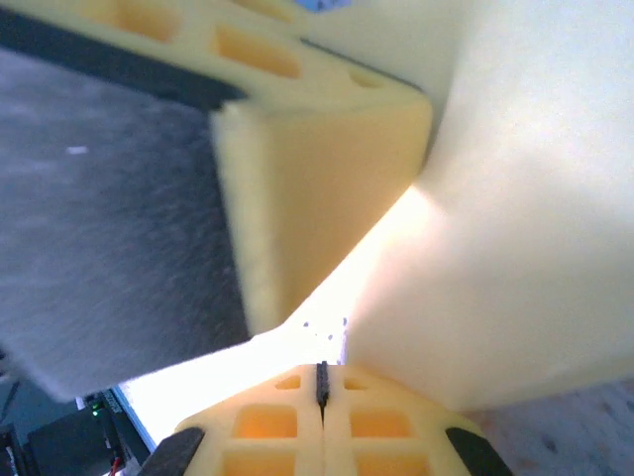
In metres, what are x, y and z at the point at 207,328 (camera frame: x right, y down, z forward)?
(-0.014, 0.011, 0.050)

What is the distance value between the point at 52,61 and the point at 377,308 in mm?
71

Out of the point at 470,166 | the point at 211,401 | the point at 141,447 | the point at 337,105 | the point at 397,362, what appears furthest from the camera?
the point at 141,447

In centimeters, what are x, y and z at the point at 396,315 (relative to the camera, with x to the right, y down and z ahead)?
(1.6, 1.5, 8.1)

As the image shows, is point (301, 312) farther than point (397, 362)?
Yes

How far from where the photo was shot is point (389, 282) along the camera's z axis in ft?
0.263

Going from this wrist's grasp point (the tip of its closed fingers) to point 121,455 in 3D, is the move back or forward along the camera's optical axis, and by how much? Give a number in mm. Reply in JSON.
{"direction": "forward", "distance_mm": 247}

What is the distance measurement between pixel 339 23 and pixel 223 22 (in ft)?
0.122

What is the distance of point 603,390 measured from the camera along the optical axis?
0.055 meters

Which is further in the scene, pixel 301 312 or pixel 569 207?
pixel 301 312

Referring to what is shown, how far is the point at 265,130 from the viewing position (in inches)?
1.31

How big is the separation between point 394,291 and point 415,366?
0.054ft

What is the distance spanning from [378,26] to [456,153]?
2.7cm

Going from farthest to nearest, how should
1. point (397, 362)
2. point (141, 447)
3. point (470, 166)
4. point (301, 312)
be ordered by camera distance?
point (141, 447)
point (301, 312)
point (397, 362)
point (470, 166)

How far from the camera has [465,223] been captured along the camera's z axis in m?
0.065

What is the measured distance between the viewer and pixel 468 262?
6.6 cm

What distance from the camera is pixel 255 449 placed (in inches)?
2.25

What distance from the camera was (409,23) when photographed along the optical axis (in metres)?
0.064

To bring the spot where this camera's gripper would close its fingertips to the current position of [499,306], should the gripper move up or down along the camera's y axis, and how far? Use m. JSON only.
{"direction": "up", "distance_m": 0.024}

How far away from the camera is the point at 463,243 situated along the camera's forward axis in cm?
6.6

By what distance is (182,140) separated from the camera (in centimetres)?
3.2

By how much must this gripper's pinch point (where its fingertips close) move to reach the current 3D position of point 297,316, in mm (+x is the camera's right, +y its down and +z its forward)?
(-7, -14, 15)

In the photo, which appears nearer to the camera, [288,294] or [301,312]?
[288,294]

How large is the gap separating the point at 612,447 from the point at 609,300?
0.074ft

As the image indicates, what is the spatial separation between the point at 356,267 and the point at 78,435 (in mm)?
366

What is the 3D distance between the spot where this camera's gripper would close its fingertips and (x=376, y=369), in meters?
0.014

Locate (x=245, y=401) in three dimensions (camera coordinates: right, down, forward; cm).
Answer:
(-1.4, 3.0, 7.2)
